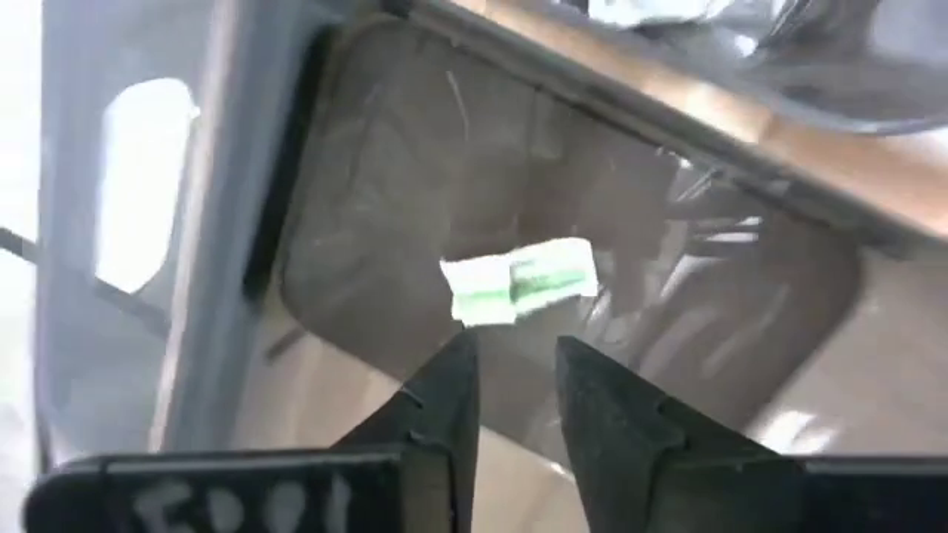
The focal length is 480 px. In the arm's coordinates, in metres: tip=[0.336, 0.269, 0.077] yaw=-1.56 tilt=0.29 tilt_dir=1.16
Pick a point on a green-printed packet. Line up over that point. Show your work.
Green-printed packet: at (520, 282)
Where the gripper would land: (549, 298)
Offset right in the picture ~ -0.009 m
Offset up in the picture ~ 0.006 m
Picture right, in the arm's axes = (cos(yaw), sin(yaw)) = (cos(-1.56), sin(-1.56)) = (0.011, -1.000)
Picture up, in the arm's axes = (-sin(yaw), cos(yaw)) = (1.000, 0.011)
Move = offset right * picture right + offset up * picture up = -0.009 * (0.011, -1.000) + 0.006 * (1.000, 0.011) = (0.006, 0.009) m
New position = tip + move = (0.336, 0.269) + (0.006, 0.009) = (0.342, 0.278) m
Distance to move = sqrt(0.006**2 + 0.009**2) = 0.011 m
Lined up before moving (within 0.02 m)? 0.011 < 0.02, so yes
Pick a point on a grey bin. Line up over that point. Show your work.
Grey bin: at (371, 193)
Where the gripper would land: (549, 298)
Offset right in the picture ~ -0.063 m
Offset up in the picture ~ 0.033 m
Picture right, in the arm's axes = (cos(yaw), sin(yaw)) = (cos(-1.56), sin(-1.56)) = (0.011, -1.000)
Picture up, in the arm's axes = (-sin(yaw), cos(yaw)) = (1.000, 0.011)
Move = offset right * picture right + offset up * picture up = -0.063 * (0.011, -1.000) + 0.033 * (1.000, 0.011) = (0.032, 0.063) m
New position = tip + move = (0.336, 0.269) + (0.032, 0.063) = (0.368, 0.332) m
Distance to move = sqrt(0.032**2 + 0.063**2) = 0.071 m
Lined up before moving (within 0.02 m)? 0.071 >= 0.02, so no
